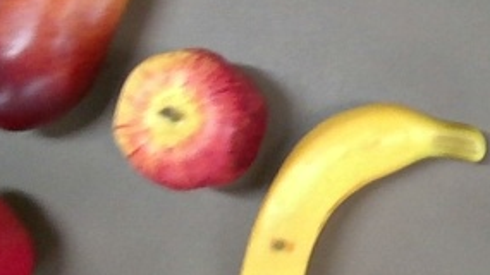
the on-screen vertical direction for getting the mango at x=47, y=26 to the apple at x=189, y=117 is down
Since the mango at x=47, y=26 won't move, the apple at x=189, y=117 must go to the left in the image to meet it.
Taking the mango at x=47, y=26 as reference, the banana at x=293, y=246 appears on the right side in the photo.
